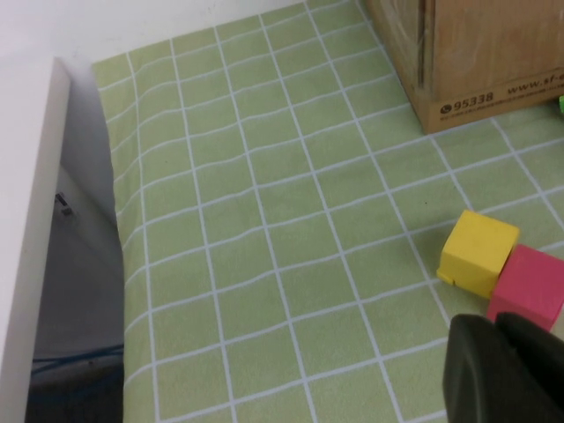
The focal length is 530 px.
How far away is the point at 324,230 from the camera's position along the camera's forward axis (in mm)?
399

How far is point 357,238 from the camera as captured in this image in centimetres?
39.0

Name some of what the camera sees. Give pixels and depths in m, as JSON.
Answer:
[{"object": "yellow cube", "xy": [476, 252], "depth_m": 0.325}, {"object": "red cube", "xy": [530, 284], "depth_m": 0.307}]

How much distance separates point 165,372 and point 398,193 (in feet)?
0.699

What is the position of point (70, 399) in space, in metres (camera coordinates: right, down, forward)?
(-0.466, 0.402, 1.195)

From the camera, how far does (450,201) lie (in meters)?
0.393

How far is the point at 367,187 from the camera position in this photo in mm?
416

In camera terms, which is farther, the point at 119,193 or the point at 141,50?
the point at 141,50

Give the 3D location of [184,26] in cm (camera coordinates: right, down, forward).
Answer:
(-10.0, -20.4, 56.7)

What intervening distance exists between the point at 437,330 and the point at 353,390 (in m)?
0.065

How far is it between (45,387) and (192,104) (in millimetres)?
973

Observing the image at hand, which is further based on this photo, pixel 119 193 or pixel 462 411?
pixel 119 193

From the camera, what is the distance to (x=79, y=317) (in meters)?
0.998

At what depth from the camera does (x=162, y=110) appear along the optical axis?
1.685 ft

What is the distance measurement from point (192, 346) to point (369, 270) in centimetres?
13.3

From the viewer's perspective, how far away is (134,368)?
0.370 metres

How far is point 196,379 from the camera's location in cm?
35.2

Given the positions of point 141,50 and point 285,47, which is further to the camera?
point 141,50
